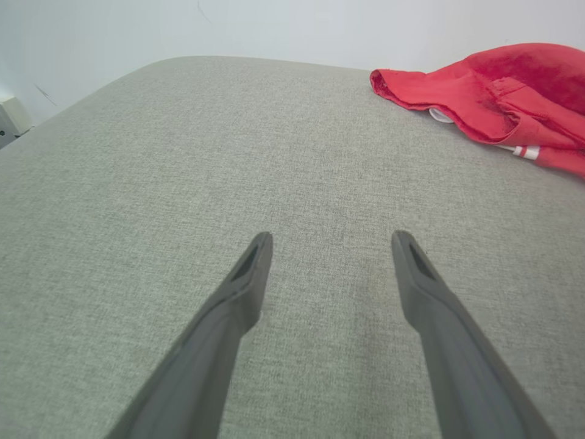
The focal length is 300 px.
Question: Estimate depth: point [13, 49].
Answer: Point [13, 49] sits about 70.0 cm away.

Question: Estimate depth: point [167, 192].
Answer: Point [167, 192] sits about 21.1 cm away.

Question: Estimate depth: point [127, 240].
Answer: Point [127, 240] sits about 18.7 cm away.

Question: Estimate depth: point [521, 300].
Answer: Point [521, 300] sits about 14.5 cm away.

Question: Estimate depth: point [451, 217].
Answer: Point [451, 217] sits about 18.3 cm away.

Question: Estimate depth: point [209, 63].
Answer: Point [209, 63] sits about 40.1 cm away.

